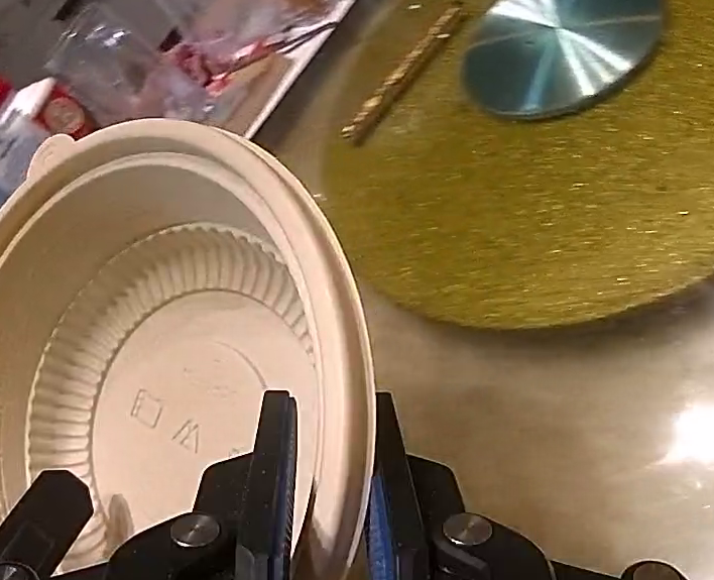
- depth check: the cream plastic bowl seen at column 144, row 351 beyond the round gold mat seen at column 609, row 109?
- Nope.
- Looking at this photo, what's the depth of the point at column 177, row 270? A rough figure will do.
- About 17 cm from the camera.
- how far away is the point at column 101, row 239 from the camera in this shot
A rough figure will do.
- Roughly 17 cm.
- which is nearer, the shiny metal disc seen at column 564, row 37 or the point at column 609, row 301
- The point at column 609, row 301 is the nearer one.
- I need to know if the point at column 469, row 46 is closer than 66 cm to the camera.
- Yep.
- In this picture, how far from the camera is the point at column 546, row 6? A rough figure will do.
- 30 cm or so.
